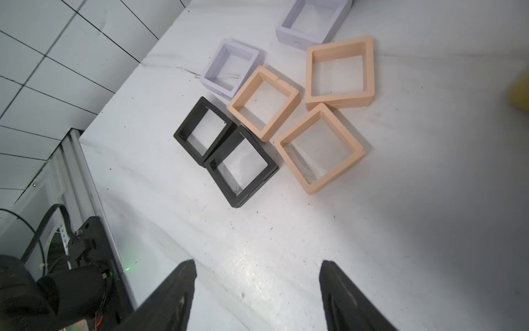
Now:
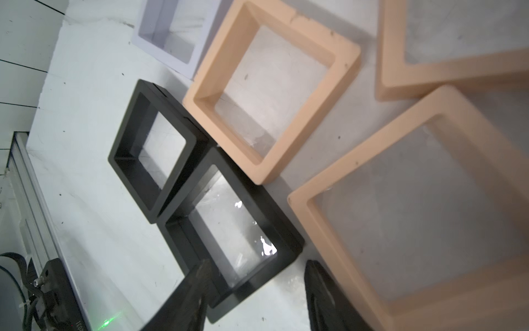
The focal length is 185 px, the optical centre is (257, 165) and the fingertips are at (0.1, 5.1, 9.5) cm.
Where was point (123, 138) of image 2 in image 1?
[185, 124]
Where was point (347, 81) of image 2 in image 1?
[296, 103]
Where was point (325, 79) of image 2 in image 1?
[286, 100]
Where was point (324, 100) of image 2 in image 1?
[286, 106]
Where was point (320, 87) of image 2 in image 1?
[285, 102]
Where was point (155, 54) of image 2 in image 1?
[213, 86]
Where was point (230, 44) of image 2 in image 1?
[251, 86]
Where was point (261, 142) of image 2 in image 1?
[260, 126]
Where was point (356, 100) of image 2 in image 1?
[299, 110]
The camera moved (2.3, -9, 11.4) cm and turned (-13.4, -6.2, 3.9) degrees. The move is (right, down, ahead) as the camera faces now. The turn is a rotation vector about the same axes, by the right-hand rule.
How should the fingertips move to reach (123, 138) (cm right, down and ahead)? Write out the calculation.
Same point in image 1: (185, 124)
Lens distortion: small
Corrected for the turn = (185, 124) rotated by (13.4, 6.2, -3.9) degrees = (198, 83)
Shift in x = 198 - 123 = 75 px
Pixels from centre = 198 - 257 = -59 px
Depth = (focal length * move right - pixels from centre * move ahead) / shift = (185 * 2.3 - (-59) * 11.4) / 75 = (425.5 - (-672.6)) / 75 = 1098.1 / 75 = 14.6 cm
Right of the camera: about -10.6 cm
Down from the camera: about -2.0 cm
From the fingertips = (right, down, depth) - fingertips = (-10.6, -2.0, 14.6) - (0.1, 5.1, 9.5) = (-10.7, -7.1, 5.1) cm
Would closing now pinch that exact spot? no
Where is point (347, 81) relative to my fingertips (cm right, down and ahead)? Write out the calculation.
Same point in image 1: (296, 103)
Lens distortion: small, but non-square pixels can throw off triangulation
Depth: about 8.3 cm
Right of the camera: about 4.0 cm
Down from the camera: about -3.5 cm
From the fingertips = (right, down, depth) - fingertips = (4.0, -3.5, 8.3) - (0.1, 5.1, 9.5) = (3.9, -8.6, -1.2) cm
Would closing now pinch that exact spot? no
